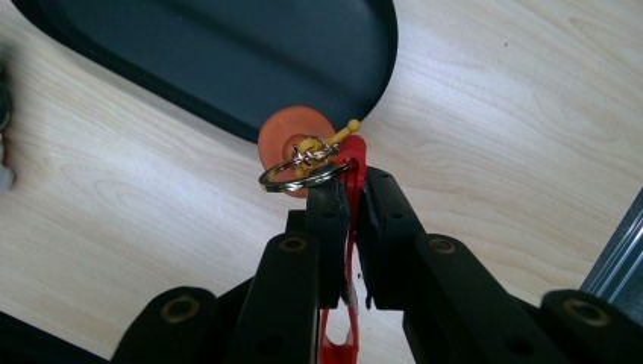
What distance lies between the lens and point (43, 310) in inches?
11.08

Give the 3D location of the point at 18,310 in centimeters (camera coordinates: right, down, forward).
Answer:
(-25.9, 11.0, 28.2)

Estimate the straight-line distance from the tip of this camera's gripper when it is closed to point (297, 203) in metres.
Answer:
0.160

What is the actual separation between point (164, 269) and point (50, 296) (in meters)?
0.102

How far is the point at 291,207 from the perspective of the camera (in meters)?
0.270

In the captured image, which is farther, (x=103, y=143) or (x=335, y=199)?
(x=103, y=143)

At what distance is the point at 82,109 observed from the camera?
26.3 cm

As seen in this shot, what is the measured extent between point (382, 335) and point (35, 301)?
299mm

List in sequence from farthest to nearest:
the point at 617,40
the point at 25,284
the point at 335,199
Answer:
the point at 25,284
the point at 617,40
the point at 335,199

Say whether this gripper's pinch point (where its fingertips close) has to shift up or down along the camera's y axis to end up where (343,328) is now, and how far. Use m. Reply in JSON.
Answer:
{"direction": "down", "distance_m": 0.112}

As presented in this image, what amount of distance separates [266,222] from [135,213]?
109 millimetres

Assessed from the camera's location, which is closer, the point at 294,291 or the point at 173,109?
the point at 294,291

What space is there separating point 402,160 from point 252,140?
12.0 cm

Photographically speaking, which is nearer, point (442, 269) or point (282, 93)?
point (442, 269)

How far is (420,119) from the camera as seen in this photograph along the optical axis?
0.860 feet

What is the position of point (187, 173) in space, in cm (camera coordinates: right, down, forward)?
(-10.9, -0.7, 26.8)

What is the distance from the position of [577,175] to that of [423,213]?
0.128 metres

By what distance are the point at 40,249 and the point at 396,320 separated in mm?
307

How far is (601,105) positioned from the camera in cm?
26.0

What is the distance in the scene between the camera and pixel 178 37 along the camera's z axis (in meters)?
0.254

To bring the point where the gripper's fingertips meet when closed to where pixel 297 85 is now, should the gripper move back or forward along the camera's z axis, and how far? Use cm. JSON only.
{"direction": "forward", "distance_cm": 14.6}

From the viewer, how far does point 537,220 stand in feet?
0.887

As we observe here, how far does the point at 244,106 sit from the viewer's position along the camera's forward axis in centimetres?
26.1

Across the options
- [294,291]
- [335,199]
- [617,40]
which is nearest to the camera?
[294,291]

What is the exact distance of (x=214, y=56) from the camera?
10.07 inches

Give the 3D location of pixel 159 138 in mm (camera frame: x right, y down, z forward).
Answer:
(-130, -35, 265)

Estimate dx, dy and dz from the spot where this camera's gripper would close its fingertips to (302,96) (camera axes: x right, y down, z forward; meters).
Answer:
(-0.023, -0.074, 0.147)
